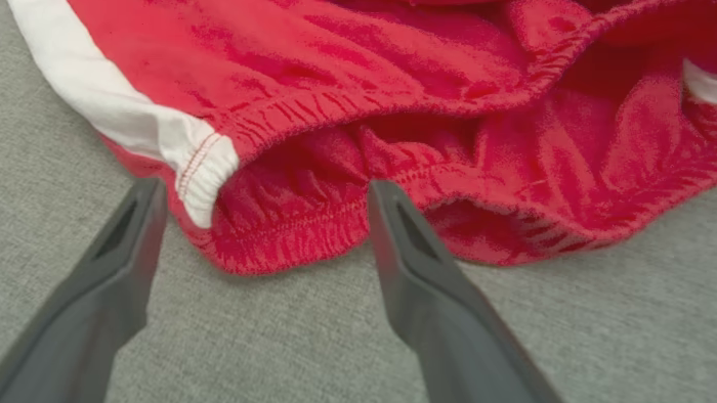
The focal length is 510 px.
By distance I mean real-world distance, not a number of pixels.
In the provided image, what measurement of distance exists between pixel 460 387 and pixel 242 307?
0.09 metres

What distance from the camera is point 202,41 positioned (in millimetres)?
185

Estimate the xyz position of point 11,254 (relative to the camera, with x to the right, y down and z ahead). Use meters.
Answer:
(-0.116, 0.019, 0.154)

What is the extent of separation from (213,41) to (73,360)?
14.5cm

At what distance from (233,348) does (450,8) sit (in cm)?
15.7

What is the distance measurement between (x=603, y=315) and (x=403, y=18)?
0.12m

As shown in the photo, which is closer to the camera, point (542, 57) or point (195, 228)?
point (195, 228)

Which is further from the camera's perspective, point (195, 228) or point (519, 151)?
point (519, 151)

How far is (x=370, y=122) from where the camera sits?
157 mm

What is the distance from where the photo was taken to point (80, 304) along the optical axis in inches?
2.76

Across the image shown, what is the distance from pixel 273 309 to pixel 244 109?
58mm

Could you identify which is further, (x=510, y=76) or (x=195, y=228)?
(x=510, y=76)

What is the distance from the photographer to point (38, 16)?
197 millimetres

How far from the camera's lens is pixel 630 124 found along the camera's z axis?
17.9 centimetres

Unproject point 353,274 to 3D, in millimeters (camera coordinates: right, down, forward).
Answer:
(-2, 21, 156)

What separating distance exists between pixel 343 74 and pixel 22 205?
4.89 inches

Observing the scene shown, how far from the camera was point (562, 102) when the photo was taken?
0.19 metres

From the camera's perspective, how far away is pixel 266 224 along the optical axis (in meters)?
0.16

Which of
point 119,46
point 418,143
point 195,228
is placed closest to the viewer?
point 195,228

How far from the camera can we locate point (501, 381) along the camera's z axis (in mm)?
73

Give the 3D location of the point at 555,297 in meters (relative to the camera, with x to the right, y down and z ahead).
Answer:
(0.052, 0.026, 0.156)

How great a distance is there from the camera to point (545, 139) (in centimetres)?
17.5

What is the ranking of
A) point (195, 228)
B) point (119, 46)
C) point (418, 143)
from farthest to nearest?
point (119, 46) > point (418, 143) > point (195, 228)
